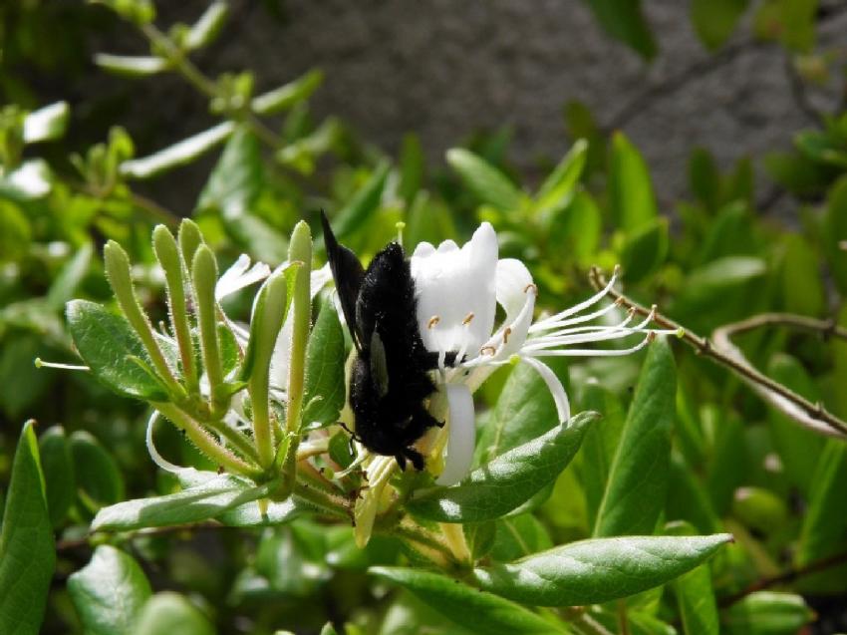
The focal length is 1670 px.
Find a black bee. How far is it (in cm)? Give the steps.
Pixel: (385, 351)
Edge pixels: (323, 213), (405, 467)
Apparent span = √((405 − 323)² + (467 − 213)²) = 267 px
Actual span ≈ 2.8 cm
Distance = focal length × actual span / apparent span = 1670 × 2.8 / 267 = 17.5 cm
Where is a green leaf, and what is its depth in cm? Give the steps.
Pixel: (598, 569)
Edge pixels: (482, 587), (731, 537)
Apparent span = √((731 − 482)² + (587 − 537)²) = 254 px
Actual span ≈ 2.7 cm
Distance = focal length × actual span / apparent span = 1670 × 2.7 / 254 = 17.8 cm
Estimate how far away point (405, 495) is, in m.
0.184
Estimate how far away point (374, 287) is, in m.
0.175
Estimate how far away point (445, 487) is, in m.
0.182
